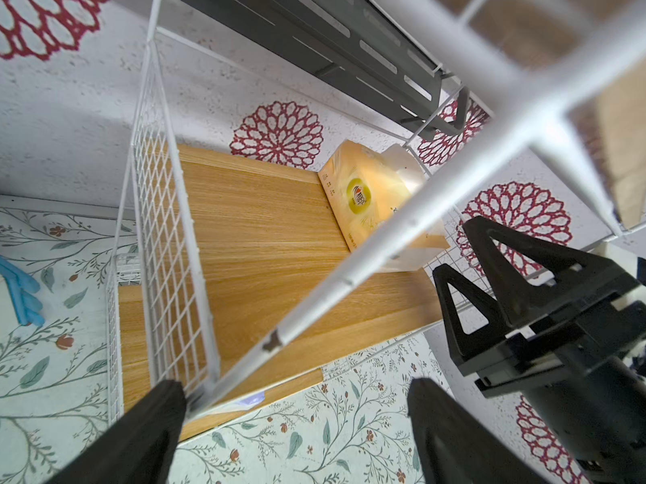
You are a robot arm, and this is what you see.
Query: is the spot at pixel [361, 149] more distant from the lens than the spot at pixel [310, 42]
Write 1 for yes and 0 for no.
Result: 1
Query: Give the depth of the spot at pixel [160, 246] relative to the camera.
Result: Roughly 0.147 meters
Query: Can you tell if the spot at pixel [271, 214] is closer to the camera than the spot at pixel [233, 300]? Write 1 for yes and 0 for no.
Result: 0
Query: does the spot at pixel [159, 464] sit closer to the lens than the spot at pixel [14, 299] does
Write 1 for yes and 0 for no.
Result: 1
